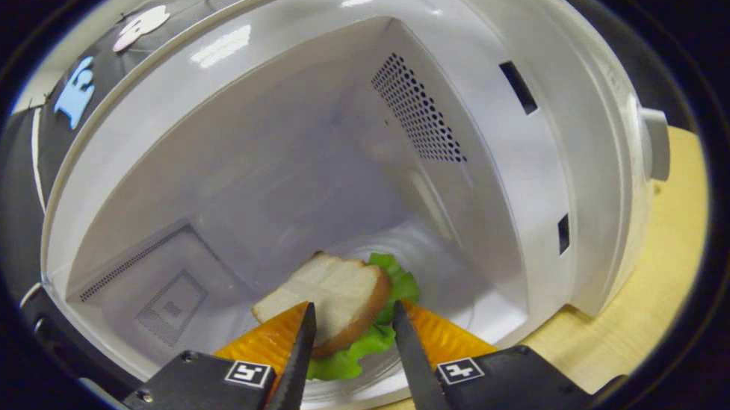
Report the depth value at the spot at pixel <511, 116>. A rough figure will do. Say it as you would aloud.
Seven centimetres.

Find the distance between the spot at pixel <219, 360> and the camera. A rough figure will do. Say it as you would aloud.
Five centimetres.

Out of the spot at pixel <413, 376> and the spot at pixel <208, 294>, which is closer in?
The spot at pixel <413, 376>.

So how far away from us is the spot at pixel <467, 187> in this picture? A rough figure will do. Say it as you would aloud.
Twelve centimetres.

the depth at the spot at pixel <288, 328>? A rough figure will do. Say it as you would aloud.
Ten centimetres.

